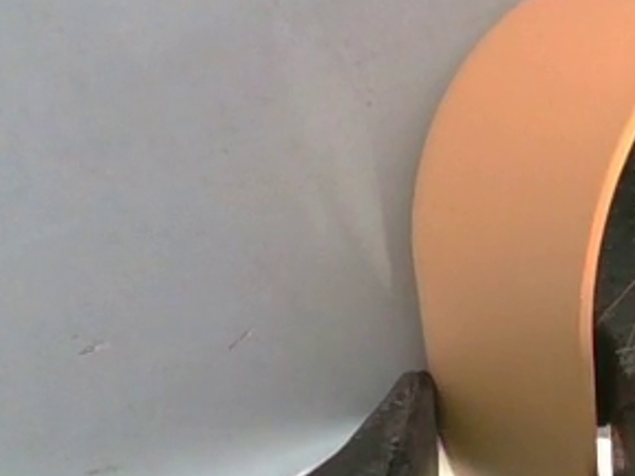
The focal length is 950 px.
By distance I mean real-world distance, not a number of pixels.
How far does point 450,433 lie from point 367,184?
0.04 metres

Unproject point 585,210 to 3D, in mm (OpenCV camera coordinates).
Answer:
(32, -3, 109)

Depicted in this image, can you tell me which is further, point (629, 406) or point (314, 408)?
point (314, 408)

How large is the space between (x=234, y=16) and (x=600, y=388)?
7.0 centimetres

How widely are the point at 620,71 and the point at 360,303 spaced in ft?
0.17

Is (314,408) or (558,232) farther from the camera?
(314,408)

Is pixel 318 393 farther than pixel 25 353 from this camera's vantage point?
Yes

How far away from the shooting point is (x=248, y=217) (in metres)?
0.13

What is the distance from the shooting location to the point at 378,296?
144mm

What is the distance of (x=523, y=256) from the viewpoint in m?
0.12

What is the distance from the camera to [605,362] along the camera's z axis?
0.14m

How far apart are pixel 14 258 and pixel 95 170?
13 mm

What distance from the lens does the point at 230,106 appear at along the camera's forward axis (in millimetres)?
127

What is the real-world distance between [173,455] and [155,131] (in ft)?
0.14

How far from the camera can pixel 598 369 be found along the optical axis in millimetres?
135

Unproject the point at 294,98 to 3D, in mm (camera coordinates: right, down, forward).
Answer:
(-2, -19, 131)

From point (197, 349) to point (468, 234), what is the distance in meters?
0.04

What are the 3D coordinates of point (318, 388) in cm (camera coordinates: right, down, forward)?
(0.1, 2.2, 14.3)

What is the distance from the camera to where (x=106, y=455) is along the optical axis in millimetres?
129

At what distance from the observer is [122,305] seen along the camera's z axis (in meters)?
0.13

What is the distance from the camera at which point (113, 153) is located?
0.12 metres
